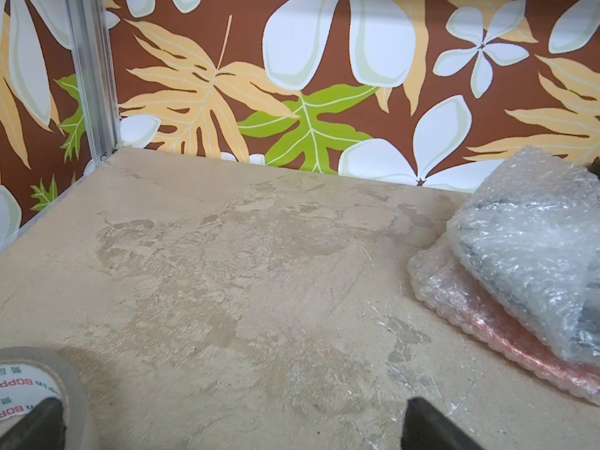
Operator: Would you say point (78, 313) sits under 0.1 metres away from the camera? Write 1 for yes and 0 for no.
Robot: 0
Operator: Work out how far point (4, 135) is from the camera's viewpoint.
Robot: Around 0.302 metres.
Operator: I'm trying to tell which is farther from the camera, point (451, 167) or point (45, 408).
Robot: point (451, 167)
